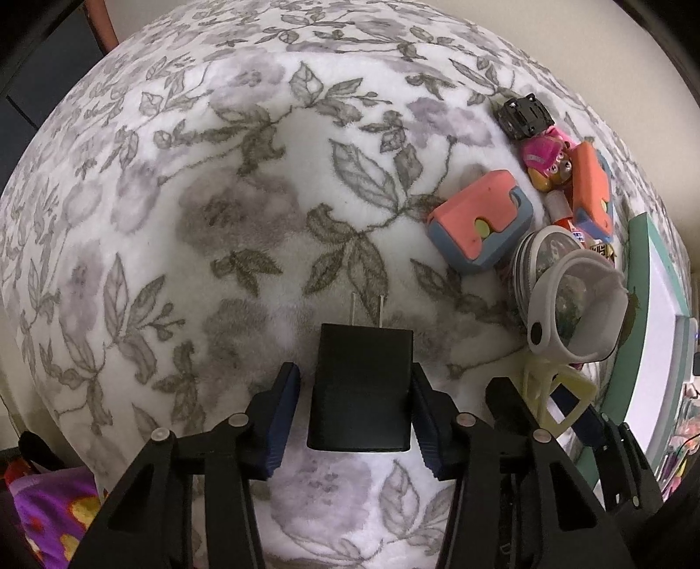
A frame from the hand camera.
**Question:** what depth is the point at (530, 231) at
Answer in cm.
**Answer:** 14.7 centimeters

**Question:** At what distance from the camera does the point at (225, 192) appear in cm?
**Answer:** 13.3 centimeters

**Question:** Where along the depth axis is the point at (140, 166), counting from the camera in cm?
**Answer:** 13.1 centimeters

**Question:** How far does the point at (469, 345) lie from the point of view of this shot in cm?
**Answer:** 13.2 centimeters

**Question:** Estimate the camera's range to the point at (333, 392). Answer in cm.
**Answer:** 9.7 centimeters

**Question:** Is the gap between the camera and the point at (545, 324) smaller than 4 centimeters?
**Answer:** No

